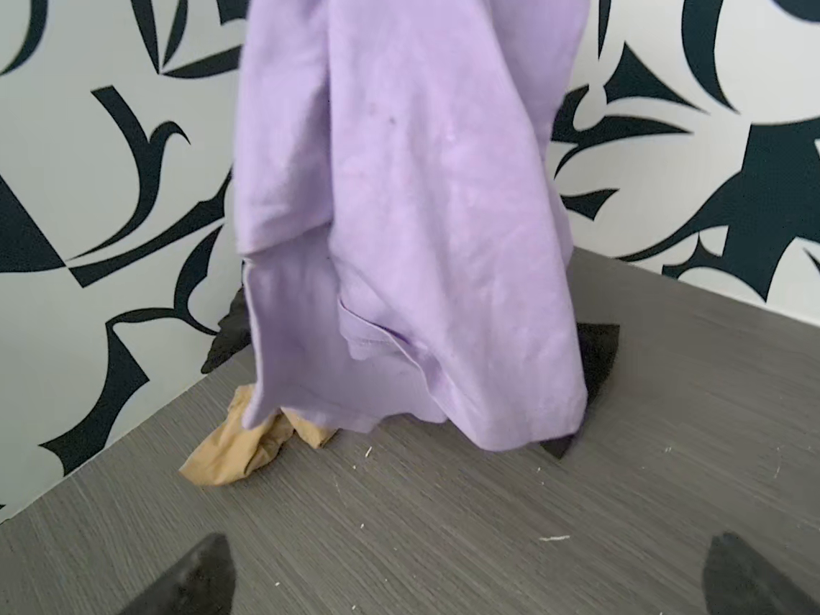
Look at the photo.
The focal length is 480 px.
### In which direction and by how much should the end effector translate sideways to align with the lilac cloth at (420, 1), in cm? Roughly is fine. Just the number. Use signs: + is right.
-2

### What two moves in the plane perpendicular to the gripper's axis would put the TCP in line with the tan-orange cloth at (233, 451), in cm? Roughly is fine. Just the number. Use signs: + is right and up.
[-21, -24]

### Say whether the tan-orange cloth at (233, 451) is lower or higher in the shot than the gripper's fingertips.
higher

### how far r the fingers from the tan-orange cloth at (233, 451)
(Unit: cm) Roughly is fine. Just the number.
41

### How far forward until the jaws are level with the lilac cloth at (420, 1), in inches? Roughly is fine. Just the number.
6

